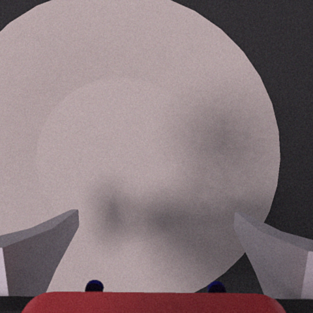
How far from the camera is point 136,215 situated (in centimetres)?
18.1

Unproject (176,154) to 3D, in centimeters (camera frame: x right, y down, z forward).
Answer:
(1.6, -0.1, 17.2)

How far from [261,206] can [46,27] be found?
0.196 m

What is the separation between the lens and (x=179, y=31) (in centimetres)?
14.4

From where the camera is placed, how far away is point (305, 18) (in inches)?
6.28

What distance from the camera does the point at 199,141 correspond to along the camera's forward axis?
17.0cm

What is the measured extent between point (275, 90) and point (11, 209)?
22.4 cm

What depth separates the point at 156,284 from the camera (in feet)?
0.589

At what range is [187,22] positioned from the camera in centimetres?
14.1

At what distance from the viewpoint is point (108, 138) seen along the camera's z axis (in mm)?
168

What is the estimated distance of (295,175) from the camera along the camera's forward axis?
182 millimetres

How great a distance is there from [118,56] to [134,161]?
0.077 meters

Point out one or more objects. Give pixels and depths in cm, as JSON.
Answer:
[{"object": "plate", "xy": [117, 141], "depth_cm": 16.9}]

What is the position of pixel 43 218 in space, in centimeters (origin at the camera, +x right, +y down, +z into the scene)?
(-9.1, 5.0, 17.6)
